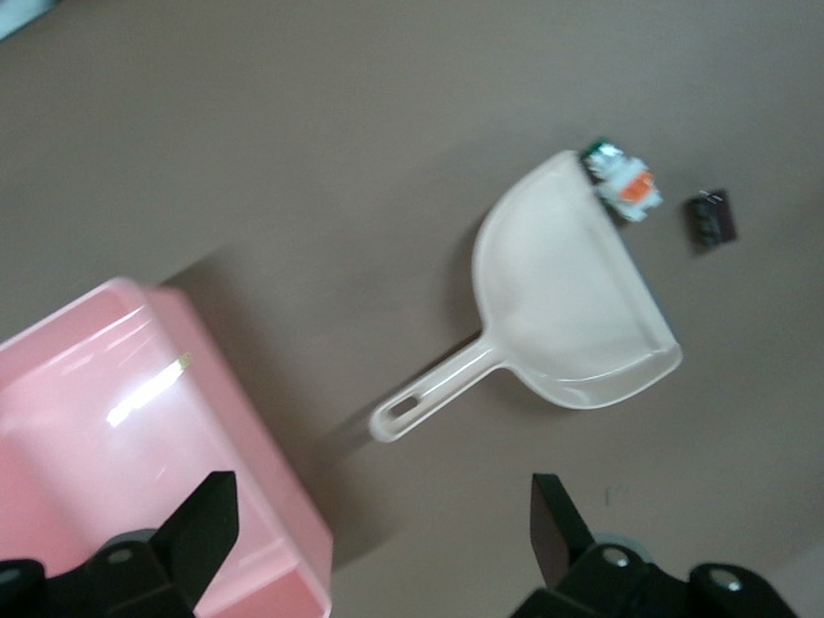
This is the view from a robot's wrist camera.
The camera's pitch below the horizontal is 85 deg.
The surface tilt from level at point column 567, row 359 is 1 deg.
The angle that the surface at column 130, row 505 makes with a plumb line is 90 deg.
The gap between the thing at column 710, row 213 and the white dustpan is 2.7 inches.
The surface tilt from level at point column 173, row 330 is 85 deg.
